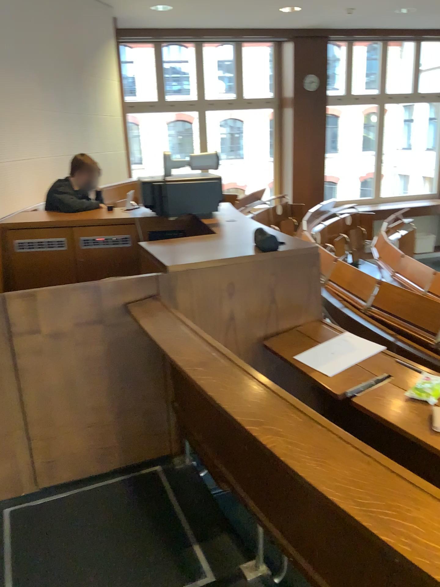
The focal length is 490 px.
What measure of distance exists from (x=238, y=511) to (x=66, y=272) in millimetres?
1919

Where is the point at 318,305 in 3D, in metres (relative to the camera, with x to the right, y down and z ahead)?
(0.48, 0.09, 2.34)

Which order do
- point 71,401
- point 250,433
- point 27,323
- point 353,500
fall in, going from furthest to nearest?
point 71,401
point 27,323
point 250,433
point 353,500

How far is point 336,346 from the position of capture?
2.01 m

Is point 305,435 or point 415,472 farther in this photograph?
point 415,472

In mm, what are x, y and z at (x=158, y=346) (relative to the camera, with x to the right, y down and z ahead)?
(-189, 184, 1517)

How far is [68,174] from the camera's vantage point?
12.6 feet

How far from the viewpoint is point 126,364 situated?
6.63 ft

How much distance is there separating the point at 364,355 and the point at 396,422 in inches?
17.1

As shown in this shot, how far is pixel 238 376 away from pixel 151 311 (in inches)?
23.1

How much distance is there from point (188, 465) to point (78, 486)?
0.47 metres

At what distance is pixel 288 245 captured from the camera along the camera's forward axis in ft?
7.19

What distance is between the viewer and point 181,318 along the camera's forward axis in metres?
1.69

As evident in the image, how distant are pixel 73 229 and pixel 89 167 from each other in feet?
2.69

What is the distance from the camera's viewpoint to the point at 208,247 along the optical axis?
2.29m

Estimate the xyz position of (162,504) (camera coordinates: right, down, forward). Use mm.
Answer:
(-220, 849, 1907)

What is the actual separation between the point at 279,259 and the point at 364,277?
1.24 metres

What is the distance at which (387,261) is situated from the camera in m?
4.35

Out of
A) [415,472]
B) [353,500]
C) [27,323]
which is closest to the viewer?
[353,500]

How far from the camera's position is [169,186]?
312 cm

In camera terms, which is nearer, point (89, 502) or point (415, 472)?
point (415, 472)

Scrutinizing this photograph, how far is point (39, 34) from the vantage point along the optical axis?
405 cm

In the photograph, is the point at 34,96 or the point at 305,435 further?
the point at 34,96
